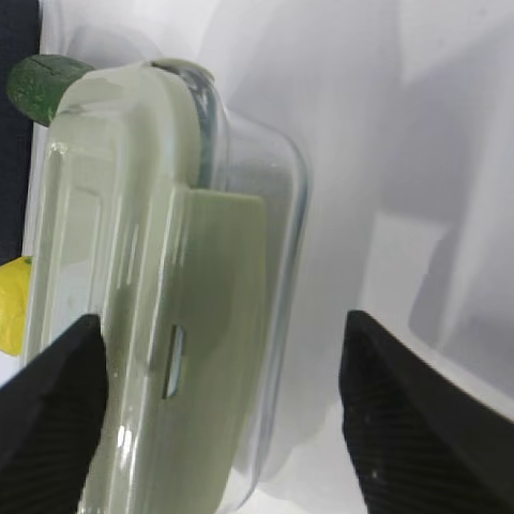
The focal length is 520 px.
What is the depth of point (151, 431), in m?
0.132
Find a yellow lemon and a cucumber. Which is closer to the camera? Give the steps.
Yellow lemon: at (4, 302), depth ≈ 32.7 cm
Cucumber: at (41, 79), depth ≈ 28.7 cm
Comparison: 28.7 < 32.7
Closer: cucumber
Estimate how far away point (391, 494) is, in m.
0.088
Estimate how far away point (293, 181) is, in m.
0.174
